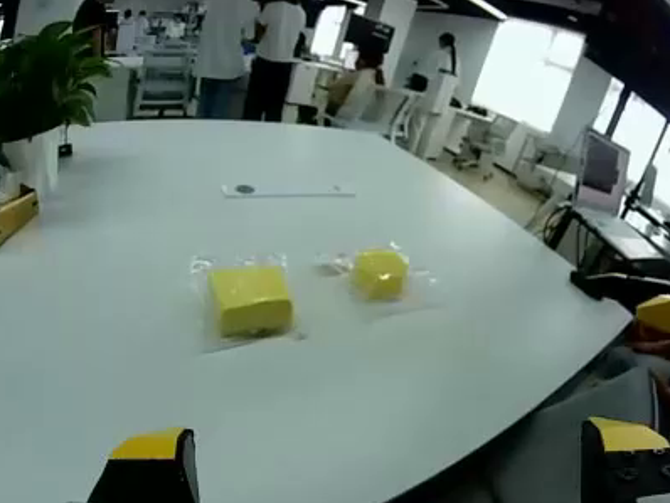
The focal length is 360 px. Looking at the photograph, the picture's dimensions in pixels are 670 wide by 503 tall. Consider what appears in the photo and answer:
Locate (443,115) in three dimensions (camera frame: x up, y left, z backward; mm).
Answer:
(1713, -1299, -4062)

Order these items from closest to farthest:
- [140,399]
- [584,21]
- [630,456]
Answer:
1. [630,456]
2. [140,399]
3. [584,21]

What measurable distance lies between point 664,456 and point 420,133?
4128 mm

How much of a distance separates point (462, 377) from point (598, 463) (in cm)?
35.8

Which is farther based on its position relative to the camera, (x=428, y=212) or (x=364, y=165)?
(x=364, y=165)

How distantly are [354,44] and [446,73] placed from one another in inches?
42.14

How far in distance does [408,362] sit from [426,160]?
4.396m

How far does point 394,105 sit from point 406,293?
2.331m

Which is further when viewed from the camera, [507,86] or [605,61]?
[507,86]

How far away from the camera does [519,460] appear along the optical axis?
0.282 meters

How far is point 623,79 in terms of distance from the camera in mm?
633

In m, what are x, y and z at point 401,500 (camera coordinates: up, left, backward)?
(-0.225, -0.052, -0.262)

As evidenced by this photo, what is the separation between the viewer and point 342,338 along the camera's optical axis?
0.417 m

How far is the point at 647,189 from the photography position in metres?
1.376

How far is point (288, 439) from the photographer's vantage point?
29.0 centimetres

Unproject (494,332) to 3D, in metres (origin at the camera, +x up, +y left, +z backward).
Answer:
(-0.119, -0.233, -0.479)

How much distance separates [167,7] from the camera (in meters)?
4.471

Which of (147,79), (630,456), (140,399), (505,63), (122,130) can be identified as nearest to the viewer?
(630,456)

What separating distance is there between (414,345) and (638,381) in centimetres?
27.2

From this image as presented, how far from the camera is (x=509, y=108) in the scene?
481.7 centimetres

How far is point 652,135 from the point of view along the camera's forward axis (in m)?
2.995

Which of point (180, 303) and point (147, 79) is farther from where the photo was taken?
point (147, 79)

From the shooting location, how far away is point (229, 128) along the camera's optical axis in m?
1.084
